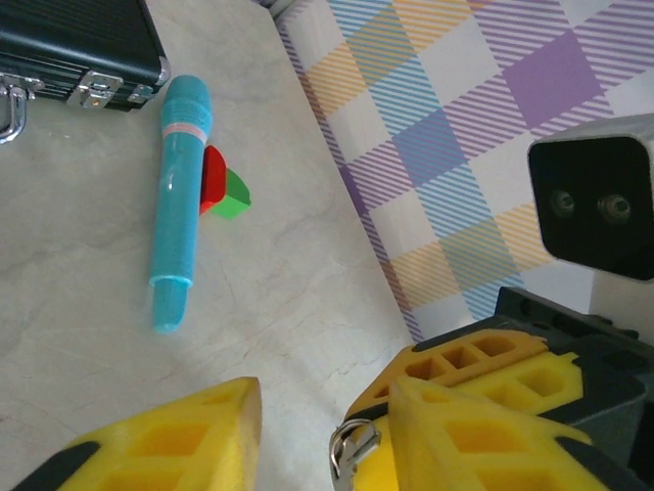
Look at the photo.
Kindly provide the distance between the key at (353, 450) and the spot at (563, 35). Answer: 58.4 cm.
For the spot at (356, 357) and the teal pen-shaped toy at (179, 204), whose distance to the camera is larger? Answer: The spot at (356, 357).
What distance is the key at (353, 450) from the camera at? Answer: 9.8 cm.
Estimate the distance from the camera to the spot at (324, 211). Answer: 54.0 cm.
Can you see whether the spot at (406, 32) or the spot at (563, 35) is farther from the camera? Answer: The spot at (406, 32).
